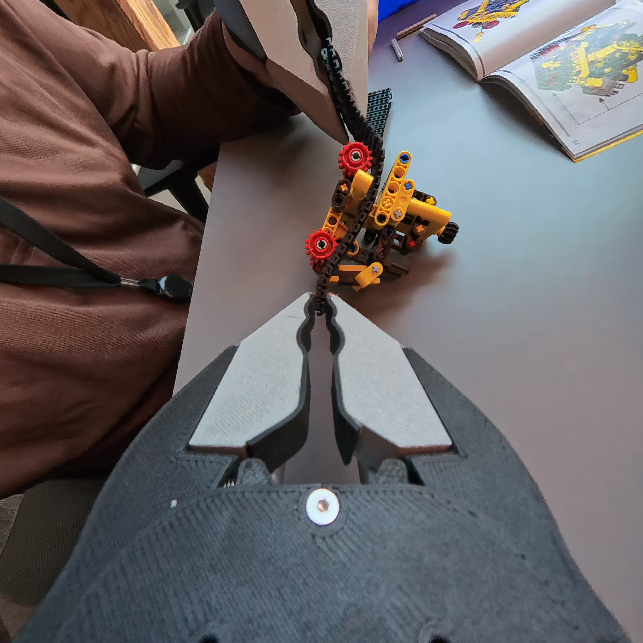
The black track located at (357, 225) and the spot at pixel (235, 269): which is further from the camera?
the spot at pixel (235, 269)
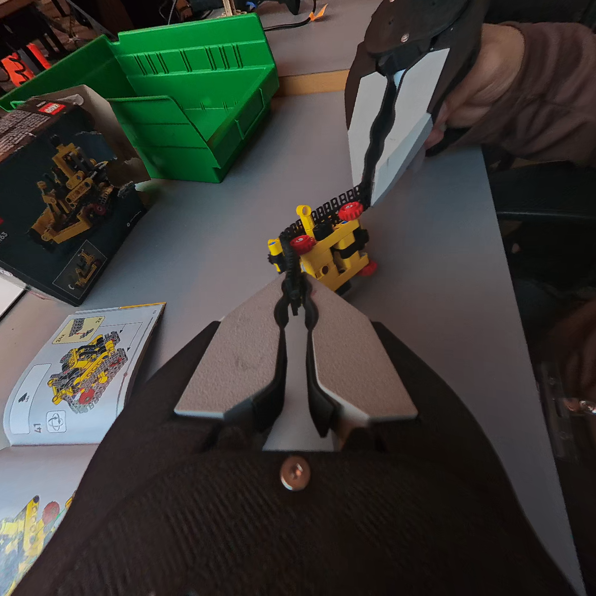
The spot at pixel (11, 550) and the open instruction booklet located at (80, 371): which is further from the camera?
the open instruction booklet located at (80, 371)
